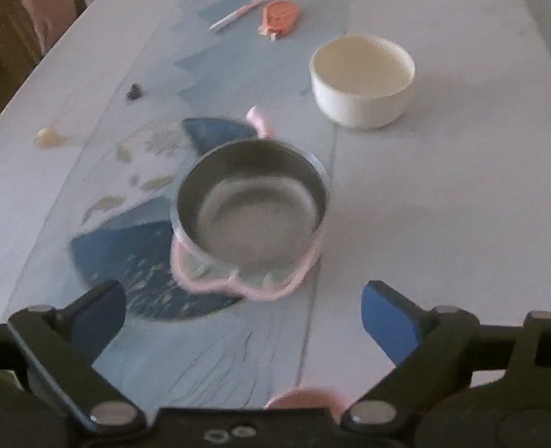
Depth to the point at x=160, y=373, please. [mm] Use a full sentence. Relative to the camera, the point at x=160, y=373 sits at a depth of 342 millimetres.
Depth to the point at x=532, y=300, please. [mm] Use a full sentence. Relative to the camera, the point at x=532, y=300 sits at a depth of 343 millimetres.
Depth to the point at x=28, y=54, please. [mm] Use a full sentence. Relative to the camera, the point at x=28, y=54 sits at a depth of 982 millimetres.
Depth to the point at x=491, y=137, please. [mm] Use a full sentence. Relative to the camera, the point at x=491, y=137 sits at a depth of 445 millimetres.
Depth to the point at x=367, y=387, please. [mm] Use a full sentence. Relative to the camera, the point at x=367, y=387 sits at a depth of 324 millimetres.
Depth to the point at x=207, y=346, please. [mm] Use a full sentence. Relative to the camera, the point at x=207, y=346 sits at a depth of 353 millimetres.
